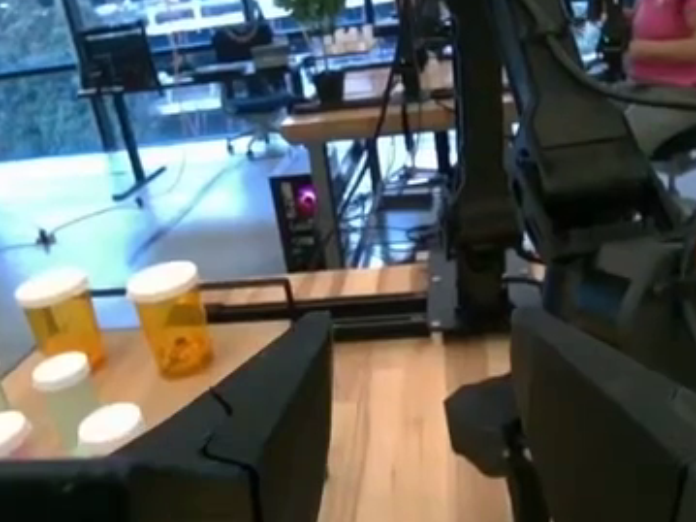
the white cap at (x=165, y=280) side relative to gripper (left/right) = left
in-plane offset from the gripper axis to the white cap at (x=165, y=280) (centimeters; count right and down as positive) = -13.6, 11.0
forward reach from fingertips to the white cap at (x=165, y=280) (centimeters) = 26.5
